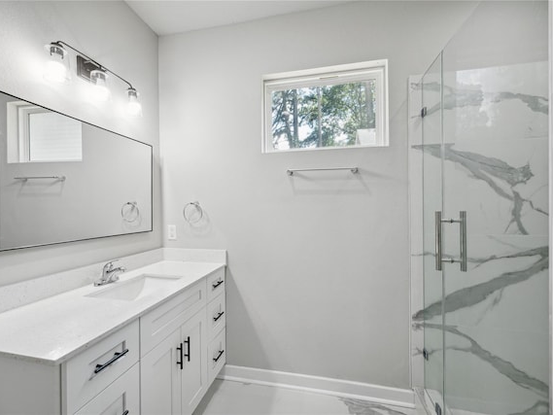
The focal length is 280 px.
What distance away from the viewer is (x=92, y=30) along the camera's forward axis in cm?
161

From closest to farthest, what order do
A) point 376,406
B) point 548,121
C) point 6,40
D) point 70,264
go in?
point 548,121
point 6,40
point 70,264
point 376,406

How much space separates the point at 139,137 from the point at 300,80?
126cm

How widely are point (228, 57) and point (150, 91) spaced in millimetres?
656

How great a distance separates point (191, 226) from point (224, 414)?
1.26 meters

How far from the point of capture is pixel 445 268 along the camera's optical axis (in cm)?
150

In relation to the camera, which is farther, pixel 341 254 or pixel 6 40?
pixel 341 254

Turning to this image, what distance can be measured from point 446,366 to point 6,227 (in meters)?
2.22

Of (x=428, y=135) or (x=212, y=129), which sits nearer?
(x=428, y=135)

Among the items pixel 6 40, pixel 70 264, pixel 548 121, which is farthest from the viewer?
pixel 70 264

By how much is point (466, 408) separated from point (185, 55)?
2787mm

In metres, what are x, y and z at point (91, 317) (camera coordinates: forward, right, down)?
(1.07, -0.73, 0.43)

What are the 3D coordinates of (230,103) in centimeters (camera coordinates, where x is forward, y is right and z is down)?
(206, -35, -78)

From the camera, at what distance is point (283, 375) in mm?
1986

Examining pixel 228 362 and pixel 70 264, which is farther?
pixel 228 362

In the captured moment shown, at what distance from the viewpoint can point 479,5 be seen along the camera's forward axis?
1197 millimetres

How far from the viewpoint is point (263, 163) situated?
2.01 meters

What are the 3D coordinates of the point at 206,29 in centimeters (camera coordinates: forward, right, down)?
(211, -54, -137)

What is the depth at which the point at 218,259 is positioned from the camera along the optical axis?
6.81 ft

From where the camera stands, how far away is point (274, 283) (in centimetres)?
201

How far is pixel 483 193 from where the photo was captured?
1.18 m

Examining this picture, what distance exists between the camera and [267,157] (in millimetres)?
2001

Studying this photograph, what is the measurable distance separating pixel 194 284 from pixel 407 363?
1453 mm
